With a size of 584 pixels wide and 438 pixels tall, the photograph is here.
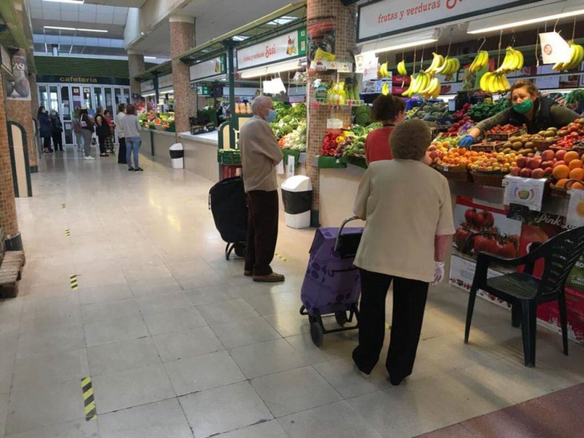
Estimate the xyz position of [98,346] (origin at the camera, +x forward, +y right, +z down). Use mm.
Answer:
(2986, -1266, 835)

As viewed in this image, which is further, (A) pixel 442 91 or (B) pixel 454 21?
(A) pixel 442 91

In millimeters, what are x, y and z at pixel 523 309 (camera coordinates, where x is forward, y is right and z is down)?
(2703, 1366, 532)

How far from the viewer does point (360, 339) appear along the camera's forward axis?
2633 mm

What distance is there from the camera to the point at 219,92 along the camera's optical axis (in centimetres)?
1366

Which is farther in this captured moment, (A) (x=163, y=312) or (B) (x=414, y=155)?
(A) (x=163, y=312)

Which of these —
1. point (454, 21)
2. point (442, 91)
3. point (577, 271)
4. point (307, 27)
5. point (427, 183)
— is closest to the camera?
point (427, 183)

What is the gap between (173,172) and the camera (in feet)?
37.0

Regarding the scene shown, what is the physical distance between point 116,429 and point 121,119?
10.6 metres

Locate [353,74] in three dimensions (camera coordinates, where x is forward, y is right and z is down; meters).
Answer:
(5.88, 0.80, -1.86)

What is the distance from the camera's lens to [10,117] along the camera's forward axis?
1047 centimetres

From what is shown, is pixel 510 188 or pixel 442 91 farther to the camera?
pixel 442 91

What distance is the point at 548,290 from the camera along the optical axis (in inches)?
108

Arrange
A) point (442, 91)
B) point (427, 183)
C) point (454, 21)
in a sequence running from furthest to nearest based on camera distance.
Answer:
point (442, 91) → point (454, 21) → point (427, 183)

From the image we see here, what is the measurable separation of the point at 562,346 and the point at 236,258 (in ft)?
9.92

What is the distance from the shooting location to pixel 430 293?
3885 millimetres

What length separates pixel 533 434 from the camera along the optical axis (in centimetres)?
219

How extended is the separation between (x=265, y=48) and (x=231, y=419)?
6347 mm

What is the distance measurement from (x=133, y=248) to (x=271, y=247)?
1.93 metres

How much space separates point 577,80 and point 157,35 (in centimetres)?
1320

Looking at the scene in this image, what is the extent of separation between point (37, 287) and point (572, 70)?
298 inches

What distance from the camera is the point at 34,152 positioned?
1136 cm

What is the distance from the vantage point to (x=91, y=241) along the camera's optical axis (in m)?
5.39
